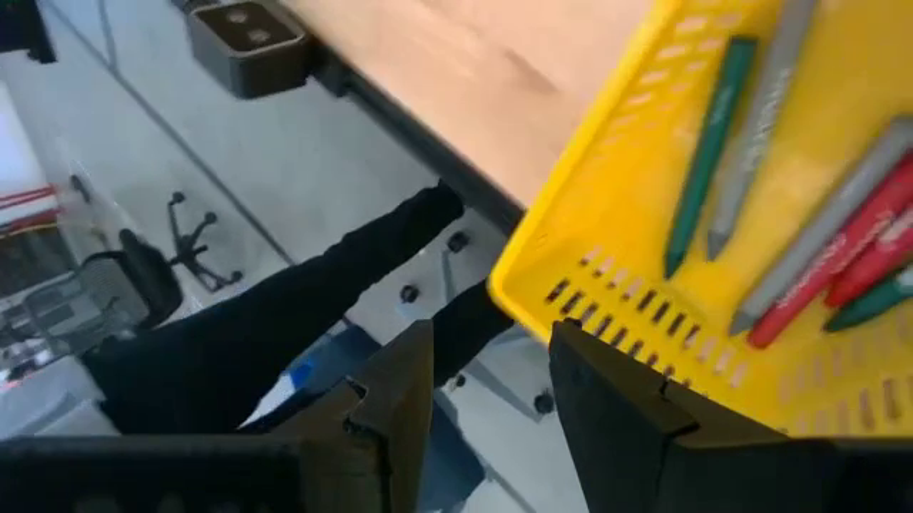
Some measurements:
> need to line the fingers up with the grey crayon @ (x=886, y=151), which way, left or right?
Right
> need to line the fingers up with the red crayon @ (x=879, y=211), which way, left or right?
Right
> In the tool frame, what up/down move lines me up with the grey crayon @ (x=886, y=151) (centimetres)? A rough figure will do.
Up 4 centimetres
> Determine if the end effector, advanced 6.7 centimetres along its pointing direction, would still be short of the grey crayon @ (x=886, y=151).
No
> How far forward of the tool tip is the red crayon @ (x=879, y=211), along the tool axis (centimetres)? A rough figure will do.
3 centimetres
